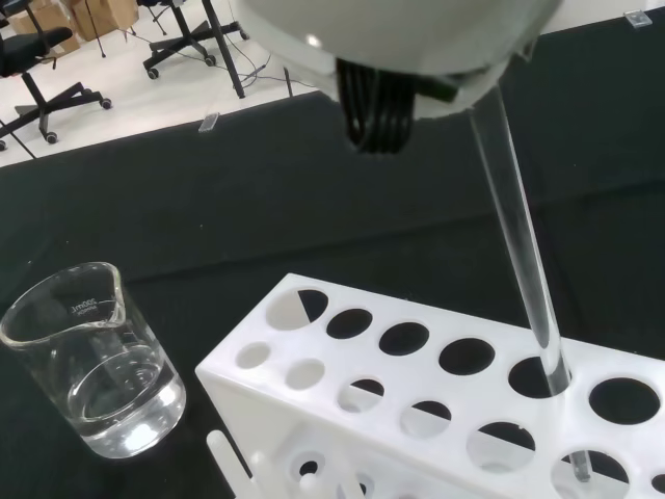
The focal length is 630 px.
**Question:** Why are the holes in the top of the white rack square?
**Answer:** The holes in the rack are actually round, not square.

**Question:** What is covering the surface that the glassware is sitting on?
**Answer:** A black cloth-like covering

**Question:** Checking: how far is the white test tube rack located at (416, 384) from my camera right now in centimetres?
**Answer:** 24.5

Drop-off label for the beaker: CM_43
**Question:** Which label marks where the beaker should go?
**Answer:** The beaker should go to the spot labelled CM_43.

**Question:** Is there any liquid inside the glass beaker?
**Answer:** Yes, the beaker holds some clear liquid.

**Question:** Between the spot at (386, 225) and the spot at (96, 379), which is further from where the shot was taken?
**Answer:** spot at (386, 225)

